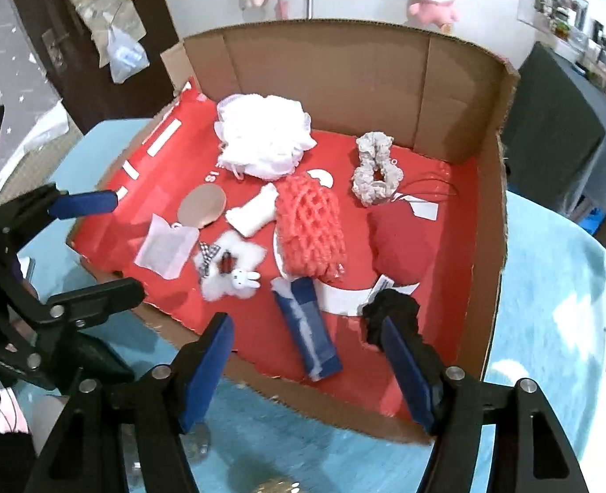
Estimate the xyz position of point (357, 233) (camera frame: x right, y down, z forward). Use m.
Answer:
(0.047, -0.011, 0.232)

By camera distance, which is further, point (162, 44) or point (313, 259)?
point (162, 44)

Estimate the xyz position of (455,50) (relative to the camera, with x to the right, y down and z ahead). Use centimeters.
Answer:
(12.4, -16.1, 15.3)

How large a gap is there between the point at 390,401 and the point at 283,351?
8.7 centimetres

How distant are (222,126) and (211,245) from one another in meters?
0.117

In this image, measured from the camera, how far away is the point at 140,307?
190mm

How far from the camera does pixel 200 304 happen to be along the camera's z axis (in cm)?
21.3

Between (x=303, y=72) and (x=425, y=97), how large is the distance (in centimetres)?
12.5

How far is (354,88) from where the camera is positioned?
0.236m

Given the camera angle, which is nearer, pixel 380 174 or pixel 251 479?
pixel 251 479

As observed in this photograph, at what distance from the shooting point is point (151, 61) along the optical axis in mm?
1115

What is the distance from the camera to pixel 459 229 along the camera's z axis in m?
0.209

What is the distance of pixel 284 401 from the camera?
0.138 metres

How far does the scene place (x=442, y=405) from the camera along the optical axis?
0.209 ft

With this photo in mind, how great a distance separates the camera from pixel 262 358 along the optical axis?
0.185m

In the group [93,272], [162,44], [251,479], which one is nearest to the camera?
[251,479]

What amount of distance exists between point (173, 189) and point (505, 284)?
1.169 feet

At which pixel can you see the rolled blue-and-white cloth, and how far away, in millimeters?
[308, 326], 181 millimeters
